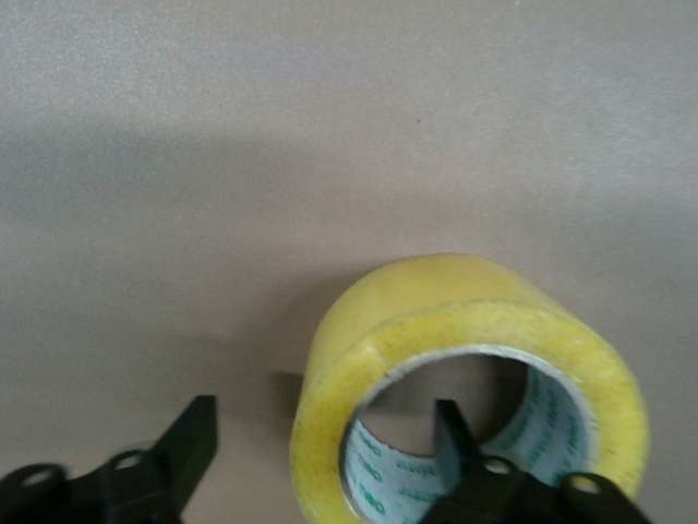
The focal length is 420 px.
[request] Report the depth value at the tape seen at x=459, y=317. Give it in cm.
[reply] 10.8
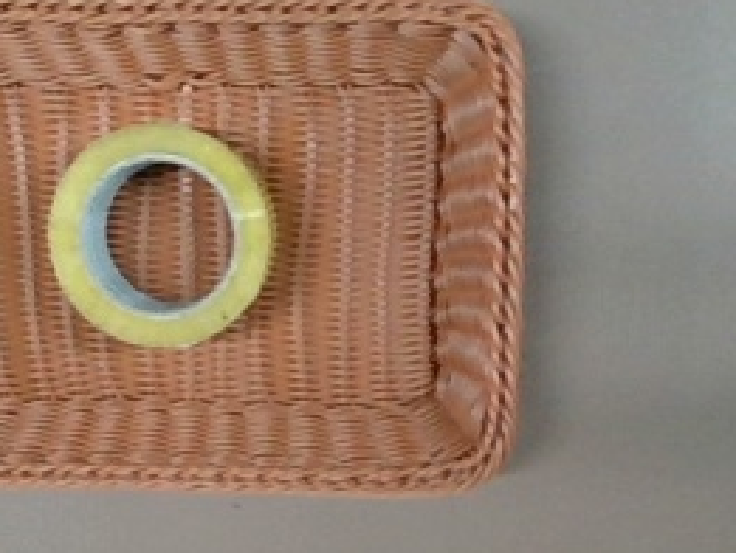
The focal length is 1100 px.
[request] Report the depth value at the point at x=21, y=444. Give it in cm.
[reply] 57.3
